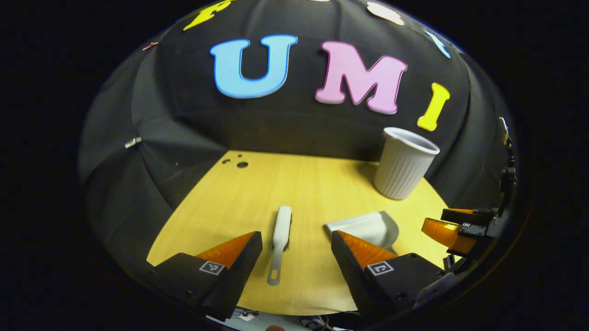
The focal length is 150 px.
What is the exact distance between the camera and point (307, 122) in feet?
1.907

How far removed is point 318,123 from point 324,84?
0.627 ft

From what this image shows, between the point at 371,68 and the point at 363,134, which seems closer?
the point at 371,68

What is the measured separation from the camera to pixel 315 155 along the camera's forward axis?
71.3 cm

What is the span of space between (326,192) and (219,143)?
0.579 m

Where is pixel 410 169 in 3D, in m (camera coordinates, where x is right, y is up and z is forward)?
(0.375, -0.003, 0.368)

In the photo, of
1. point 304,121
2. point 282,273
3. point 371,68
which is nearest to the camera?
point 282,273

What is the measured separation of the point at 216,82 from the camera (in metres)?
0.429

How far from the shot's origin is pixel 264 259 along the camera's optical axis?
0.274 meters

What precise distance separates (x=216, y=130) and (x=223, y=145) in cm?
10.2

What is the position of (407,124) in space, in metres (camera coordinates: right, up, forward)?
(0.513, 0.230, 0.494)

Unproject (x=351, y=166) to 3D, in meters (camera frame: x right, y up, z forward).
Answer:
(0.277, 0.015, 0.674)

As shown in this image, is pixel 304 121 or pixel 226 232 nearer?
pixel 226 232

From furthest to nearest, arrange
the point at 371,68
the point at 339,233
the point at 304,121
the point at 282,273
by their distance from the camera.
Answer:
1. the point at 304,121
2. the point at 371,68
3. the point at 282,273
4. the point at 339,233

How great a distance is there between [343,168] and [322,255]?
0.464 m

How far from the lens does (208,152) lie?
69.1 centimetres

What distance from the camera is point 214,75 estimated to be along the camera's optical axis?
1.324 ft

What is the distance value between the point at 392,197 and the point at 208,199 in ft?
2.189

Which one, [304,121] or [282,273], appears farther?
[304,121]

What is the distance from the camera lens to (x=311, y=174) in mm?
600

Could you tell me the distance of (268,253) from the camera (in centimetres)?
28.9

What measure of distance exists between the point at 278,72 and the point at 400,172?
0.570 meters

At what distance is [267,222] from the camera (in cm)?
37.7
